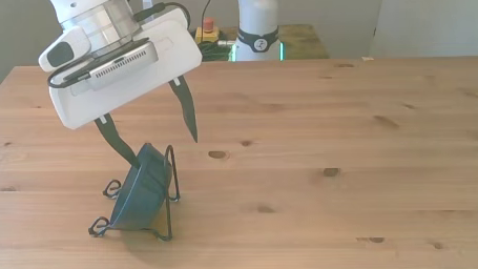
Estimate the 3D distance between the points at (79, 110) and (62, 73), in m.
0.054
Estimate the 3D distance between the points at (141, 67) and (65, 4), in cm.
11.9
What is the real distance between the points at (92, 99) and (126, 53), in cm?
7.3
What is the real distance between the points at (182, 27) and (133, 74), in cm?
8.6
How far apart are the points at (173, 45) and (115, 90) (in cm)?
9.5
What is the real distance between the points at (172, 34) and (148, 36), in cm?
3.1
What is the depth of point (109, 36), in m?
0.488
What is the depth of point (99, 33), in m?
0.484
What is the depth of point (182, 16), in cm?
54.4
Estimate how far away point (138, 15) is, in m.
0.530
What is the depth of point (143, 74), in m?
0.533
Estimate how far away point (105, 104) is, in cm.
53.0
